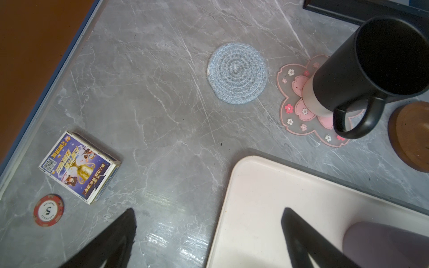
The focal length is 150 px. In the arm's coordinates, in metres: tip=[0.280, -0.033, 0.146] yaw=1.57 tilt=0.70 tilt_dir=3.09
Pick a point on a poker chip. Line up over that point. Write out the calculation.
Poker chip: at (48, 210)
Where the gripper would land: (203, 189)
Gap right in the image: about -0.222 m
Gap up in the image: about -0.024 m
Image right, in the arm's axes = (cos(yaw), sin(yaw)) = (cos(1.57), sin(1.57)) = (0.001, 1.000)
Image up, in the arm's axes = (-sin(yaw), cos(yaw)) = (-1.000, 0.001)
Move = gap right * image right + gap up * image up = -0.222 * (0.001, 1.000) + (-0.024) * (-1.000, 0.001) = (0.024, -0.222) m
Target = tip + move = (0.280, -0.033) + (0.024, -0.222) = (0.304, -0.255) m
Distance to move = sqrt(0.024^2 + (-0.222)^2) = 0.223 m
Lined up before moving (within 0.02 m)? 0.223 >= 0.02, so no
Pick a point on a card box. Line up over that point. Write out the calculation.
Card box: at (79, 167)
Where the gripper would land: (203, 189)
Gap right in the image: about -0.174 m
Gap up in the image: about 0.032 m
Image right, in the arm's axes = (cos(yaw), sin(yaw)) = (cos(1.57), sin(1.57)) = (0.001, 1.000)
Image up, in the arm's axes = (-sin(yaw), cos(yaw)) = (-1.000, 0.001)
Move = gap right * image right + gap up * image up = -0.174 * (0.001, 1.000) + 0.032 * (-1.000, 0.001) = (-0.032, -0.174) m
Target = tip + move = (0.280, -0.033) + (-0.032, -0.174) = (0.248, -0.207) m
Distance to move = sqrt((-0.032)^2 + (-0.174)^2) = 0.177 m
Lined up before moving (within 0.02 m)? 0.177 >= 0.02, so no
